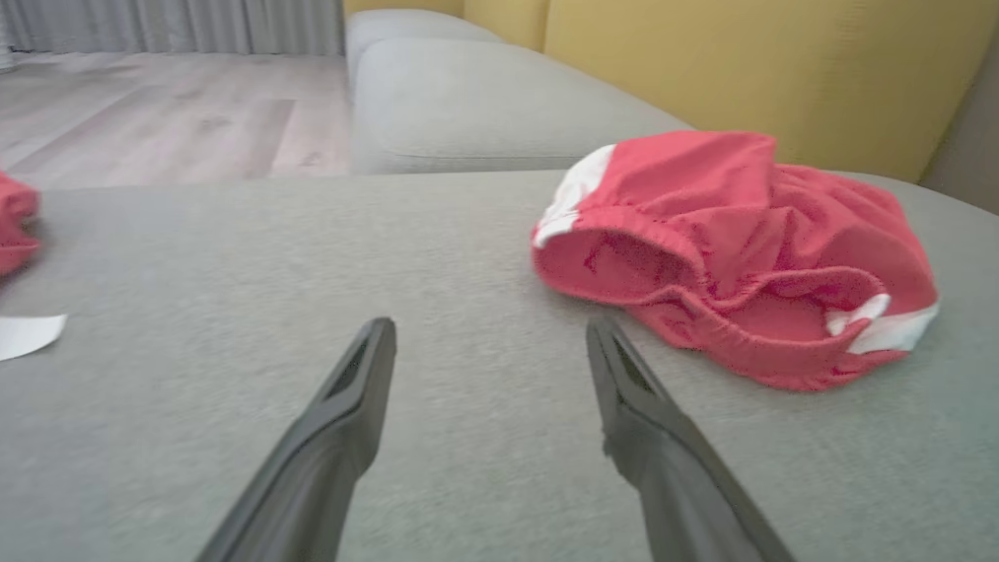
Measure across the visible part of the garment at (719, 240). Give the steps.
Actual span ≈ 19.8 cm
Endpoints: (570, 170), (921, 334)
Span in the image = √((921 − 570)² + (334 − 170)²) = 387 px
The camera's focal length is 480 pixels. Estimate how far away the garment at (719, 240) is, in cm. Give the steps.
Distance from the camera = focal length × actual span ÷ span in the image = 480 × 19.8 ÷ 387 = 24.6 cm
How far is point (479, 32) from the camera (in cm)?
183.0
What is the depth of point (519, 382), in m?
0.207
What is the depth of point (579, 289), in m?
0.241
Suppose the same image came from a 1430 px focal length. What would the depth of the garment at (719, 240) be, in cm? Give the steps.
Distance from the camera = focal length × actual span ÷ span in the image = 1430 × 19.8 ÷ 387 = 73.2 cm
